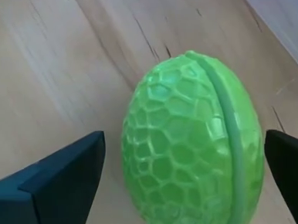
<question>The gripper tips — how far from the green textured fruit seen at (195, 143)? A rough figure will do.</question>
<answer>Around 0.04 m, I'd say.</answer>
